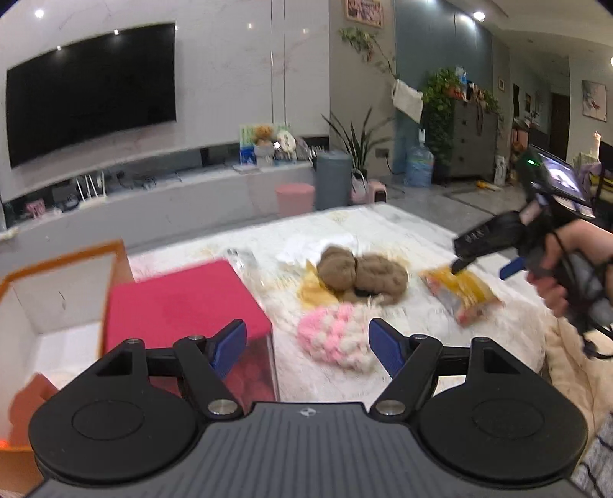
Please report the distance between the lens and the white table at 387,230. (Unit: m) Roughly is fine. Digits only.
0.6
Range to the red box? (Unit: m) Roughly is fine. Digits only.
0.2
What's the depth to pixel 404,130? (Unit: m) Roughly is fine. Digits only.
2.5
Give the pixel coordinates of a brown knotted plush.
364,274
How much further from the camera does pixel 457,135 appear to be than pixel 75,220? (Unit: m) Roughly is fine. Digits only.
1.2
